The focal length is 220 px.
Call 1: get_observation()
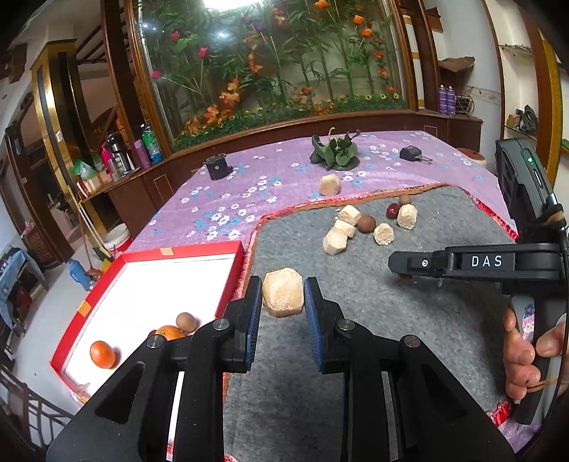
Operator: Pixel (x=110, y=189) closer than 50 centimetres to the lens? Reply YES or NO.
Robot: NO
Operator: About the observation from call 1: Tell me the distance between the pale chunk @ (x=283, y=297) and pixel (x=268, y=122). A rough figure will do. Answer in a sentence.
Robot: That's roughly 145 centimetres.
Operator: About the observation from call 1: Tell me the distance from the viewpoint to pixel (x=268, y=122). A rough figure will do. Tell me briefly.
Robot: Looks like 134 centimetres.
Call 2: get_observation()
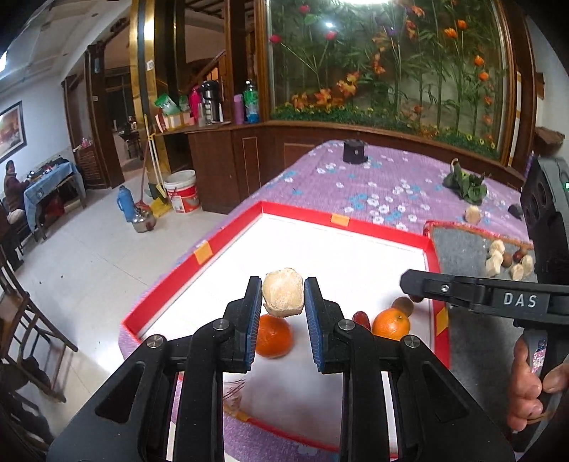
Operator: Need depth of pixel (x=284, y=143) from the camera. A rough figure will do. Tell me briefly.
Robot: Looks like 145 centimetres.
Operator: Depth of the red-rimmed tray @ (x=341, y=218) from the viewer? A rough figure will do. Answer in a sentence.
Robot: I'd estimate 29 centimetres.
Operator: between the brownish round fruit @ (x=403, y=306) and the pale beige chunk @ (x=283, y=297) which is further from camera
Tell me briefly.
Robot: Looks like the brownish round fruit.
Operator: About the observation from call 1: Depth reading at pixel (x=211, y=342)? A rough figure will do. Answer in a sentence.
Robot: It's about 7 centimetres away.
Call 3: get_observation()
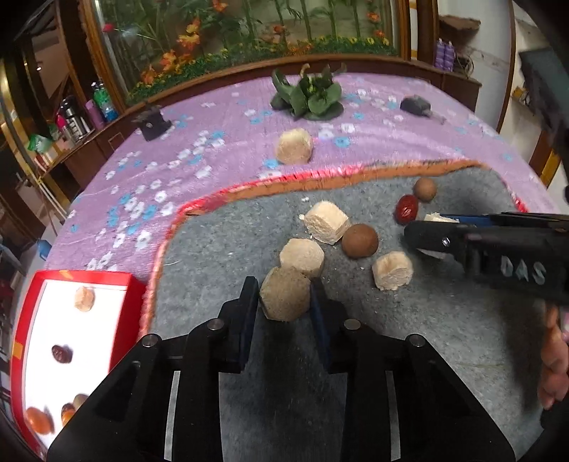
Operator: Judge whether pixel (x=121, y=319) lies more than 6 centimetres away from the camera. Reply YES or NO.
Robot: YES
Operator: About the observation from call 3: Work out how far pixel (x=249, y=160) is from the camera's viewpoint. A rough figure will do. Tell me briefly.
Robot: 25 centimetres.
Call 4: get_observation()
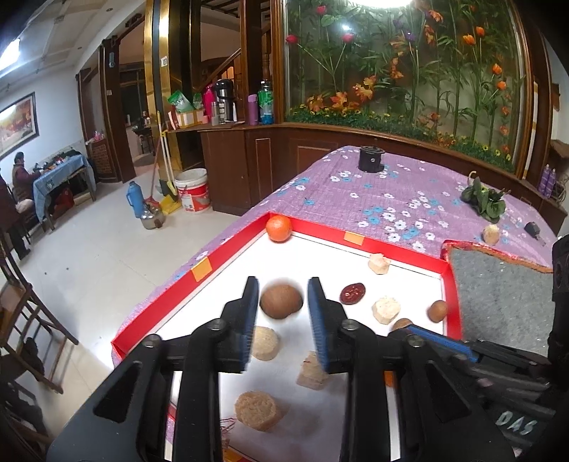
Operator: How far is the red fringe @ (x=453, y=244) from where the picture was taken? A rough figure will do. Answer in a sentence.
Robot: The red fringe @ (x=453, y=244) sits about 26 centimetres away.
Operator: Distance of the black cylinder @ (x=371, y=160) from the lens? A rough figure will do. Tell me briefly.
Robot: Roughly 51 centimetres.
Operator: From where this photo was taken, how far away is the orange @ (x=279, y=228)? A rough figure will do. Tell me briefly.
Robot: 28 centimetres from the camera.
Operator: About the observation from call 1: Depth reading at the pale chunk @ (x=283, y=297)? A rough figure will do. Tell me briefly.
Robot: Depth: 11 centimetres.
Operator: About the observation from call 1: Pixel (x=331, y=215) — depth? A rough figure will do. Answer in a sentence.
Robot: Pixel (x=331, y=215) sits about 33 centimetres away.
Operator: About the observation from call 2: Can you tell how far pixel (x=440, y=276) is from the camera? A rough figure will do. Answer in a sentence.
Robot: It's 12 centimetres away.
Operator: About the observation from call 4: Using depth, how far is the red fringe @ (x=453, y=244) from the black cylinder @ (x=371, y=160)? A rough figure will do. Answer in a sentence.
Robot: I get 32 centimetres.
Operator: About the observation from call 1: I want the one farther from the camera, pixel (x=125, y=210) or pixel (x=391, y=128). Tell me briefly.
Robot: Probably pixel (x=125, y=210).
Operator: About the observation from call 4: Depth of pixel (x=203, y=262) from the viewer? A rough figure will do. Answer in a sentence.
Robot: The depth is 22 centimetres.
